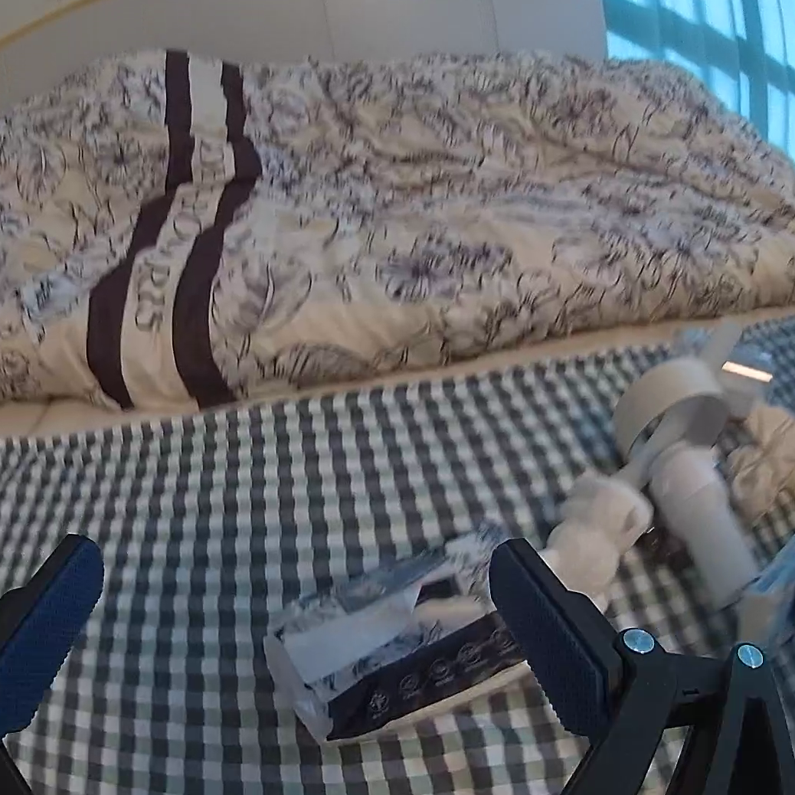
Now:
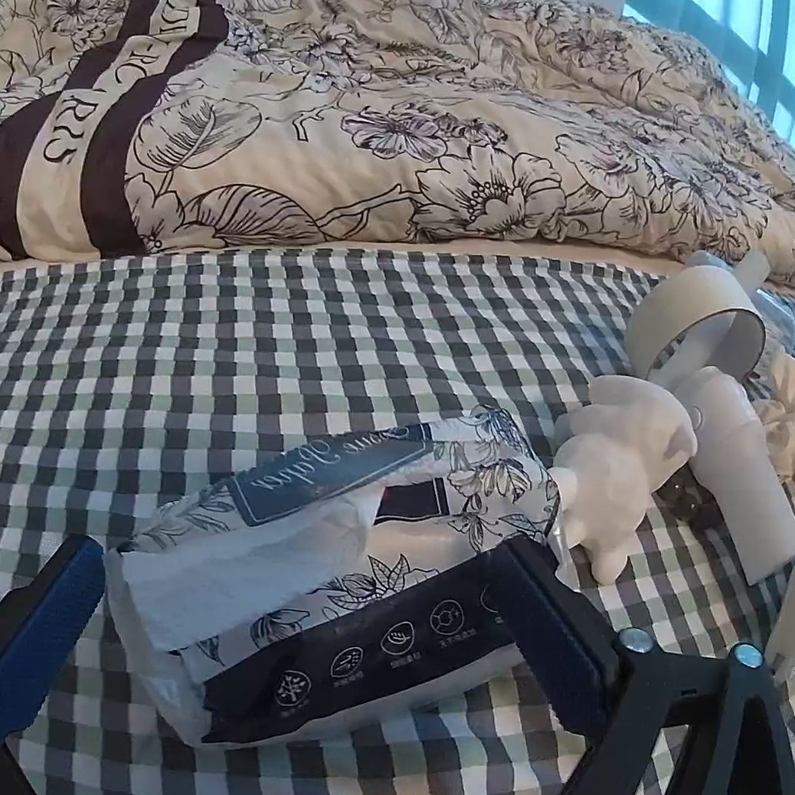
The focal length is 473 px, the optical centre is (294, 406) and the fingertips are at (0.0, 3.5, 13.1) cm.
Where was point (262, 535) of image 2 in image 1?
[354, 619]
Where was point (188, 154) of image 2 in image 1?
[259, 321]
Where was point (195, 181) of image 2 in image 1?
[268, 344]
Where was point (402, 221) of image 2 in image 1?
[434, 353]
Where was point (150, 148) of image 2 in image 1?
[226, 317]
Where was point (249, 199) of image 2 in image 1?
[313, 355]
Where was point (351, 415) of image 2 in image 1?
[407, 526]
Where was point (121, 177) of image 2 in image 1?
[207, 342]
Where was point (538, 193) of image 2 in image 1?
[541, 305]
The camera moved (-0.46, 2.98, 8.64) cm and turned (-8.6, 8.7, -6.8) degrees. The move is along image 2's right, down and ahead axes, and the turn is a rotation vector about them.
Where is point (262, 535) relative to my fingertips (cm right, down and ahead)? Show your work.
Match in image 1: (354, 619)
Lens distortion: too large to triangulate
Estimated depth ≈ 9.8 cm
Right of the camera = (x - centre x) * depth / focal length = (262 - 294) * 9.8 / 473 = -0.7 cm
Down from the camera = (y - centre y) * depth / focal length = (535 - 406) * 9.8 / 473 = 2.7 cm
From the fingertips = (right, down, depth) - fingertips = (-0.7, 2.7, 9.8) - (0.0, 3.5, 13.1) = (-0.7, -0.8, -3.3) cm
Would the fingertips close on that exact spot? maybe
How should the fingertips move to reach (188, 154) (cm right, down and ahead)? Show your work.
Match in image 1: (259, 321)
Lens distortion: too large to triangulate
Estimated depth ≈ 26.0 cm
Right of the camera ≈ -6.6 cm
Down from the camera ≈ -15.8 cm
From the fingertips = (right, down, depth) - fingertips = (-6.6, -15.8, 26.0) - (0.0, 3.5, 13.1) = (-6.6, -19.3, 12.9) cm
Would the fingertips close on that exact spot? no
